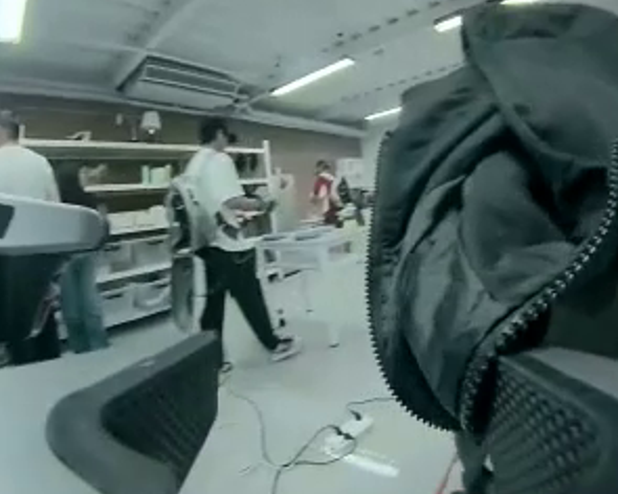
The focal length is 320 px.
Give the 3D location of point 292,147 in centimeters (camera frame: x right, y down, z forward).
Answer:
(-30.6, -166.8, 517.4)

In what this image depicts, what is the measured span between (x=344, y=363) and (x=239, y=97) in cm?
377.2

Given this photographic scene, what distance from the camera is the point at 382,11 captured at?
8.479ft

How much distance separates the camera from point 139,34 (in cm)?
251.3

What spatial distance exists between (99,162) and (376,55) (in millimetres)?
3598

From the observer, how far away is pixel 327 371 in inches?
78.78

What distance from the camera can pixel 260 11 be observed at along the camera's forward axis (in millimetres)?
2458

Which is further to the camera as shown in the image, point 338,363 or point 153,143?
point 153,143

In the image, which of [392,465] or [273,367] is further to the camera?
[273,367]

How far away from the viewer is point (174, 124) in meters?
3.851

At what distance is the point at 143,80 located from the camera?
293.9 centimetres

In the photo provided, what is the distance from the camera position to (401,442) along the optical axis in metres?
1.282

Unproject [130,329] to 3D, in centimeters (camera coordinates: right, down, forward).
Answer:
(-175.2, 85.6, 301.3)

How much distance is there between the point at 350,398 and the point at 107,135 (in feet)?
11.815

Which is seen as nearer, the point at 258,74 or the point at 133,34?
the point at 133,34

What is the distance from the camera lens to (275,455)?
1360mm

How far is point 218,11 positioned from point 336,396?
3185 mm
